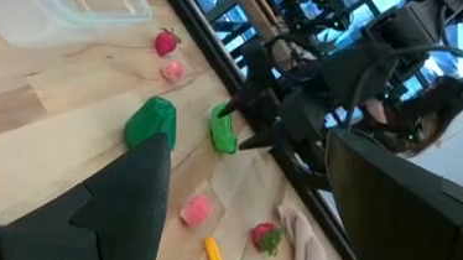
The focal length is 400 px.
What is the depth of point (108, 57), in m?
0.449
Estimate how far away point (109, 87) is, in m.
0.414
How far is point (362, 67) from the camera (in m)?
0.420
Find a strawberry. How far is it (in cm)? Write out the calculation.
Location: (268, 234)
Opposite edges: (252, 232), (280, 242)
Apparent size = sqrt((280 - 252)**2 + (242 - 232)**2) = 30 px
Real size ~ 3.7 cm
Distance from the camera = focal length * real size / apparent size = 400 * 3.7 / 30 = 49.3 cm
